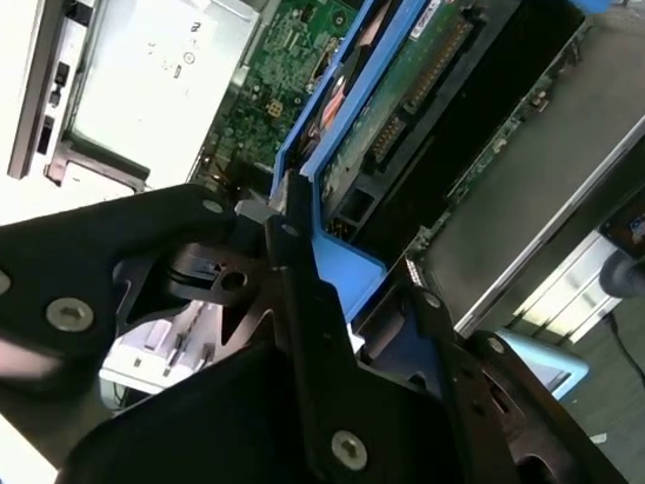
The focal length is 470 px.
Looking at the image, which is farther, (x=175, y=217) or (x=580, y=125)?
(x=580, y=125)

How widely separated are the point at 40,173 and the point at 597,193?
0.360 m

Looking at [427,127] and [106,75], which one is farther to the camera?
[106,75]

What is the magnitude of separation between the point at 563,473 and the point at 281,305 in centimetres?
6.5

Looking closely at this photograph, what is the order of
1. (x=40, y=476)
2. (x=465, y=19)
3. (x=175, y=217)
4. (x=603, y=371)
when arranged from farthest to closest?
1. (x=603, y=371)
2. (x=465, y=19)
3. (x=175, y=217)
4. (x=40, y=476)

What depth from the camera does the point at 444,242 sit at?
47.9 centimetres

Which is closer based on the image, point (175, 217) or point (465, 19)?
point (175, 217)

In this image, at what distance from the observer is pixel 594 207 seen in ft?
1.041

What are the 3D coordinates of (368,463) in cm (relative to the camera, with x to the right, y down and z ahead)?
(0.7, 3.2, 6.5)

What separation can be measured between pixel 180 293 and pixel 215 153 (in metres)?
0.359

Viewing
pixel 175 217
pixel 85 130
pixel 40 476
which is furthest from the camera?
pixel 85 130

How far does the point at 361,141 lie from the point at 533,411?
0.267 feet

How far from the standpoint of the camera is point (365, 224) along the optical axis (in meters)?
0.137

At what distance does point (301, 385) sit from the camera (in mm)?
71

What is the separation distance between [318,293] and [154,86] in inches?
9.08

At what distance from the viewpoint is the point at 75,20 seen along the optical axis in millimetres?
246

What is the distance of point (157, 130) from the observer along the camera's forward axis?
28.8 centimetres

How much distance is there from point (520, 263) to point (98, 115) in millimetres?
302

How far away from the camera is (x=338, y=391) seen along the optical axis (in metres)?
0.074

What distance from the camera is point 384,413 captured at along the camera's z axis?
0.078 metres

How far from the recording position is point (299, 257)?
0.343 ft

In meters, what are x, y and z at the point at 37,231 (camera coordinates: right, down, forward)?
(-0.048, -0.002, 0.076)

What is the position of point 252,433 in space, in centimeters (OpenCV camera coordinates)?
(-1.0, 2.8, 6.7)
